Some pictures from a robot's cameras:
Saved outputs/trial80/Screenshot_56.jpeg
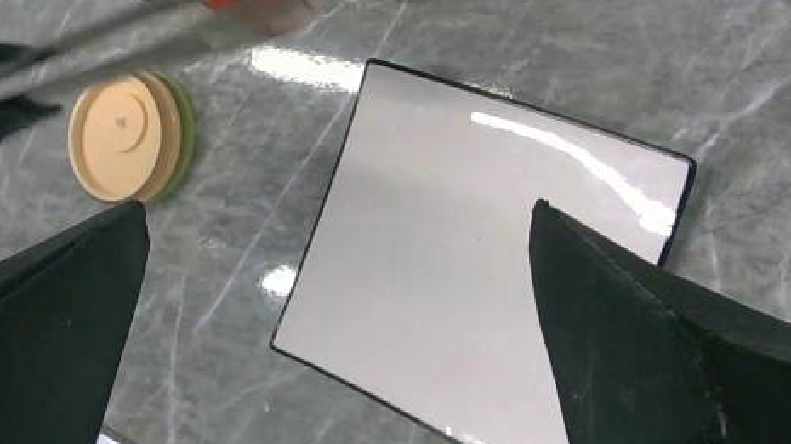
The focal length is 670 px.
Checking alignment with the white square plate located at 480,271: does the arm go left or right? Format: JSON {"value": "right"}
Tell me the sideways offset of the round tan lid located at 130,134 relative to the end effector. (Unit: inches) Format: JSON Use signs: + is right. {"right_in": -7.1}
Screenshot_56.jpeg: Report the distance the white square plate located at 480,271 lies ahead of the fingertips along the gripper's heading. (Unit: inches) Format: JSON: {"value_in": 4.9}
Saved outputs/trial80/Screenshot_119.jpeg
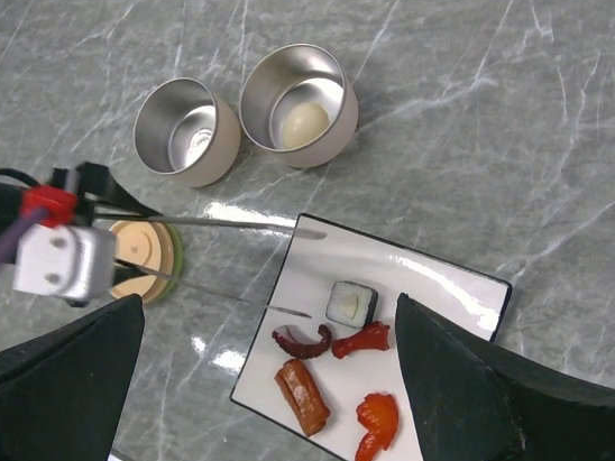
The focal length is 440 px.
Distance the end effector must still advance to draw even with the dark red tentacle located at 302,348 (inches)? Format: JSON {"value_in": 5.1}
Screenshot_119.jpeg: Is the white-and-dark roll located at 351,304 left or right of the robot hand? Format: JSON {"value": "right"}
